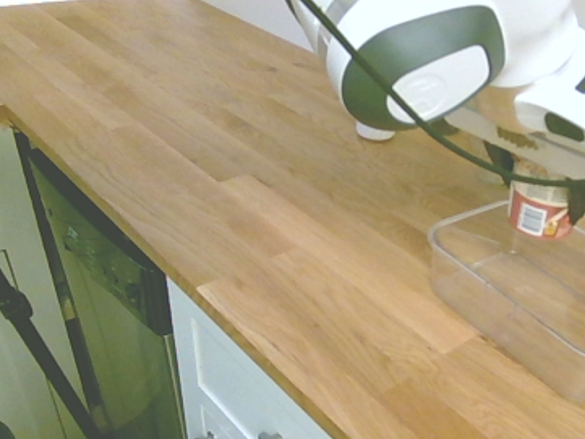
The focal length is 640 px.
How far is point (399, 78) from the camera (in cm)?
38.7
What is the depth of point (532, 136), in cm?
53.4
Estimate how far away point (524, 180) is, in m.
0.659
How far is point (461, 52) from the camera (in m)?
0.387
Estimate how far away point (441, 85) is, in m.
0.404
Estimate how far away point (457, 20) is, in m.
0.379
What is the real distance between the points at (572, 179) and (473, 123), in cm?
10.2
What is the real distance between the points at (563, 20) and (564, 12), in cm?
0.7
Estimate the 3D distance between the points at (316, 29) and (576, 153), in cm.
22.5
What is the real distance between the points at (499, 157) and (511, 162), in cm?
1.2
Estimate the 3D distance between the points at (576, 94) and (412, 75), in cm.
13.5
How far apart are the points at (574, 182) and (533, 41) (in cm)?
17.2
